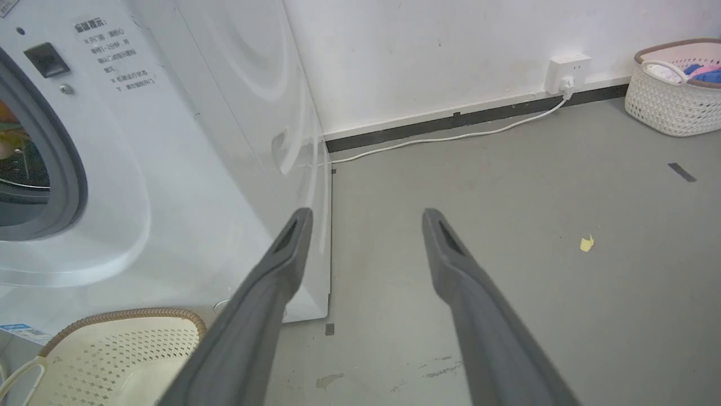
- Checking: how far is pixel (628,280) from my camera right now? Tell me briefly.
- Pixel (628,280) is at a depth of 484 millimetres.
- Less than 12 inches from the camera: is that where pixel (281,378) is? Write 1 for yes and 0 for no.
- 0
